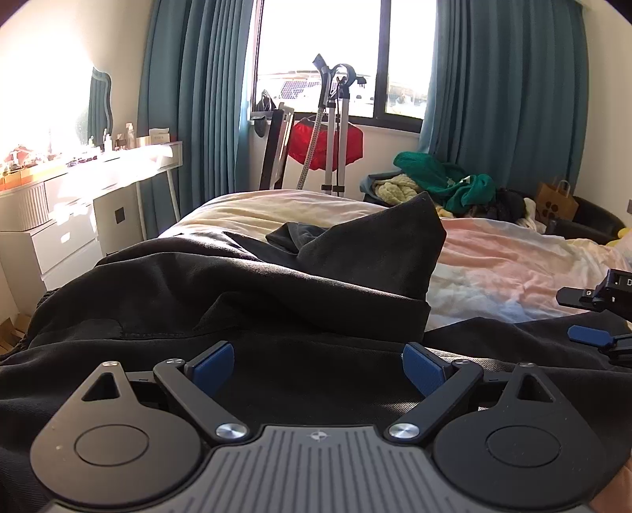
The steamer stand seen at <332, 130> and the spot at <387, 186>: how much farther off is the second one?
Approximately 269 millimetres
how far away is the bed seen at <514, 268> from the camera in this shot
Approximately 511 millimetres
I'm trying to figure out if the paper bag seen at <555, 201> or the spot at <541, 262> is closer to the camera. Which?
The spot at <541, 262>
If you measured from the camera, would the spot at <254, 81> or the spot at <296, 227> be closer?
The spot at <296, 227>
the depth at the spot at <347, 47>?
Approximately 1495 millimetres
